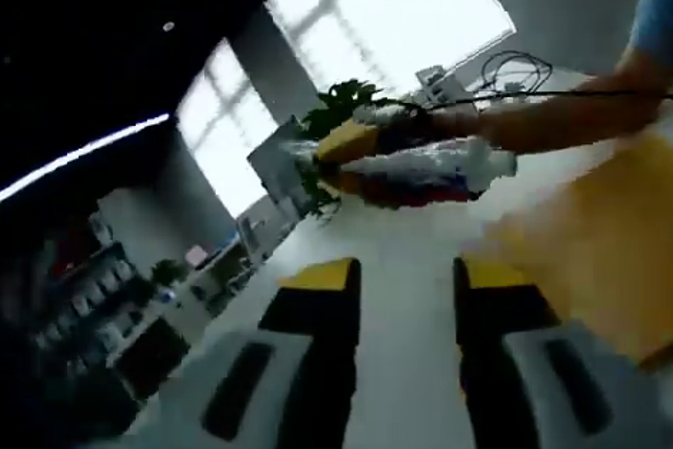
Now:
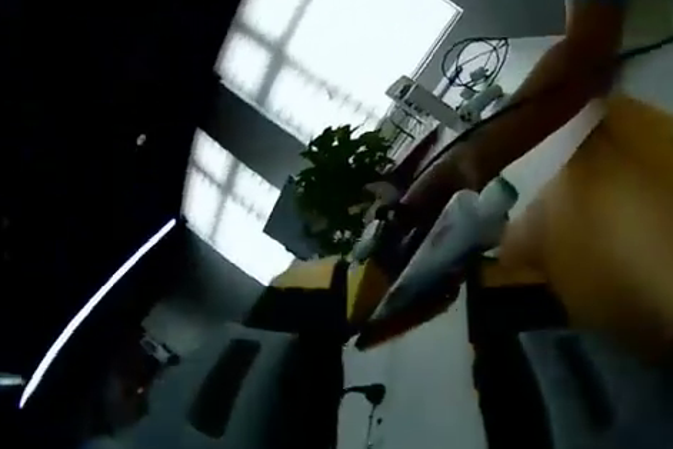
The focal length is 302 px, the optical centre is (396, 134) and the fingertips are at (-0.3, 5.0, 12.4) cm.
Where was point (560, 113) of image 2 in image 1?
[591, 130]
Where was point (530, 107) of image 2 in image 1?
[568, 103]
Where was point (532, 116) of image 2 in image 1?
[565, 114]
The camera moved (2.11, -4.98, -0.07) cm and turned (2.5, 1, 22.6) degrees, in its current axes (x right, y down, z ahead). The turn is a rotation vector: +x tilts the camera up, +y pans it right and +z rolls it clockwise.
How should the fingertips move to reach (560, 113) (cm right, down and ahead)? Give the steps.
Match in image 1: (591, 130)
Lens distortion: too large to triangulate
Depth: about 29.5 cm
Right of the camera: about 18.0 cm
Down from the camera: about -2.2 cm
From the fingertips = (right, down, depth) - fingertips = (18.0, -2.2, 29.5) - (-0.3, 5.0, 12.4) = (18.3, -7.2, 17.1) cm
Between the fingers? no
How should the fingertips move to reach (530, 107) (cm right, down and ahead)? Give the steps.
Match in image 1: (568, 103)
Lens distortion: too large to triangulate
Depth: about 29.6 cm
Right of the camera: about 14.2 cm
Down from the camera: about -2.8 cm
From the fingertips = (right, down, depth) - fingertips = (14.2, -2.8, 29.6) - (-0.3, 5.0, 12.4) = (14.5, -7.8, 17.2) cm
Between the fingers? no
